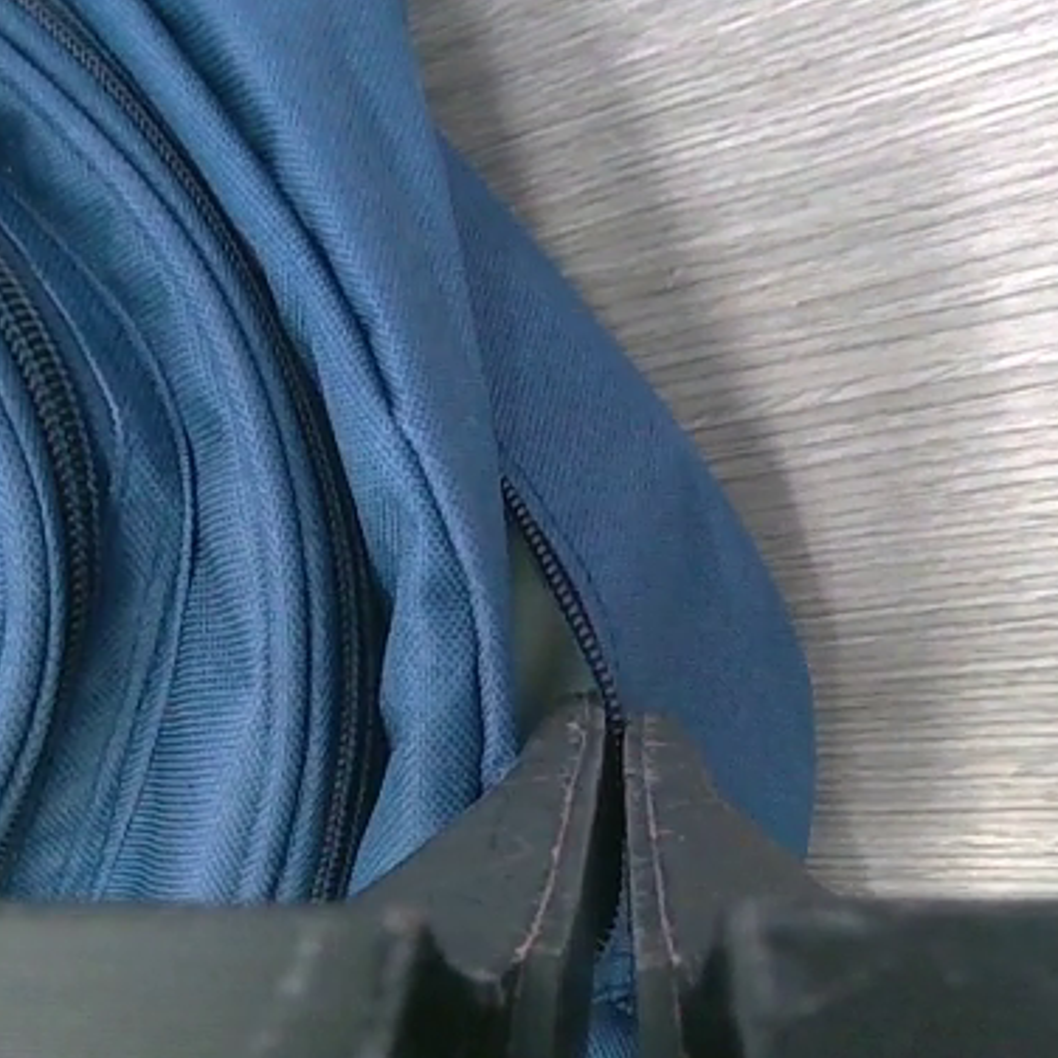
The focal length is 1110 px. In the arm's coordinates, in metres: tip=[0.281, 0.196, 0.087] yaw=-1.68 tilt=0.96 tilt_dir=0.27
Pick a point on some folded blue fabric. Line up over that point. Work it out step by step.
Folded blue fabric: at (153, 488)
Where the gripper would land: (789, 691)
Gap right in the image ~ -0.045 m
Gap up in the image ~ 0.031 m
Image right, in the arm's axes = (cos(yaw), sin(yaw)) = (cos(-1.68), sin(-1.68)) = (-0.109, -0.994)
Image up, in the arm's axes = (-sin(yaw), cos(yaw)) = (0.994, -0.109)
Move = gap right * image right + gap up * image up = -0.045 * (-0.109, -0.994) + 0.031 * (0.994, -0.109) = (0.036, 0.041) m
Target = tip + move = (0.281, 0.196) + (0.036, 0.041) = (0.317, 0.237) m
Length of the move = sqrt(0.036**2 + 0.041**2) = 0.055 m
Lined up to begin with (within 0.02 m)? 0.055 >= 0.02, so no
